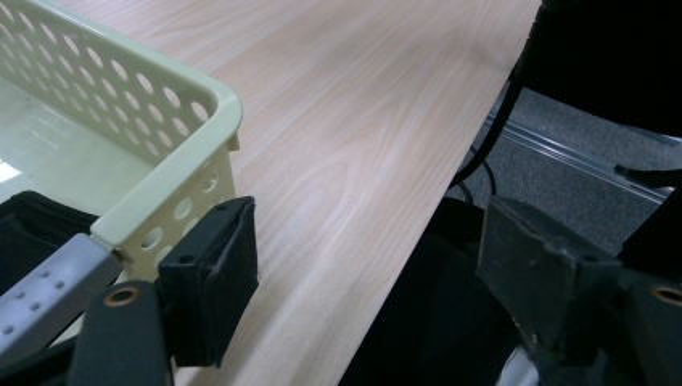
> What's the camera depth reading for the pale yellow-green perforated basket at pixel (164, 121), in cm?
15.7 cm
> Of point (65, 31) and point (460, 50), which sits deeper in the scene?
Point (460, 50)
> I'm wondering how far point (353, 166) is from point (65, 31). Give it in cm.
15.6 cm
